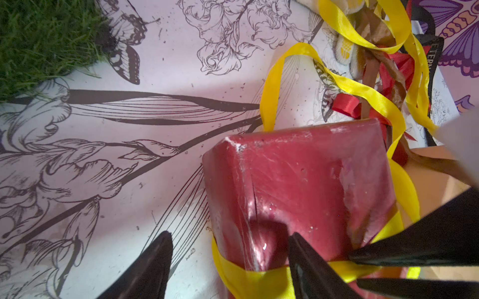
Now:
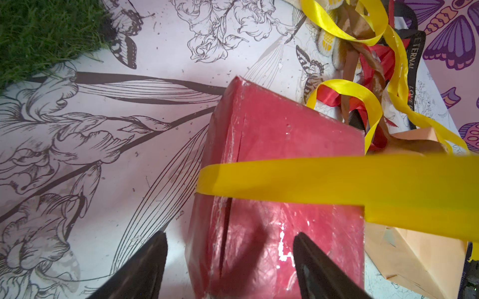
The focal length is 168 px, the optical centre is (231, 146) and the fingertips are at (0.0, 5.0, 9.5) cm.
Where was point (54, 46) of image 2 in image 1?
[41, 61]
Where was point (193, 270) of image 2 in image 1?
out of view
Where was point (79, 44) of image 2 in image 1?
[72, 58]
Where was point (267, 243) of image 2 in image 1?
out of view
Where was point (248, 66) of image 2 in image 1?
[263, 78]
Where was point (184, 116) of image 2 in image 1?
[194, 138]
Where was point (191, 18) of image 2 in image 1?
[201, 23]
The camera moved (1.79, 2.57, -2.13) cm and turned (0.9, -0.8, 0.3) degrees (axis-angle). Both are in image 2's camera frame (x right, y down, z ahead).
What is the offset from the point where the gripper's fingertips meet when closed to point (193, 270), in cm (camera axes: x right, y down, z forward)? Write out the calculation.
Match in image 1: out of view, so can't triangulate
Estimated depth: about 11.0 cm
Right of the camera: about -2.4 cm
Down from the camera: about 7.7 cm
Offset = (right, down, depth) - fingertips = (-2.4, 7.7, 11.0) - (0.0, 5.0, 9.5) = (-2.4, 2.7, 1.5) cm
Would the fingertips close on that exact spot? no
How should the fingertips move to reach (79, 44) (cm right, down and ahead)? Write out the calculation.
Match in image 1: (72, 58)
Lens distortion: small, but non-square pixels can throw off triangulation
Estimated depth: about 14.8 cm
Right of the camera: about -13.4 cm
Down from the camera: about -8.4 cm
Offset = (right, down, depth) - fingertips = (-13.4, -8.4, 14.8) - (0.0, 5.0, 9.5) = (-13.4, -13.4, 5.3) cm
Would the fingertips close on that exact spot? no
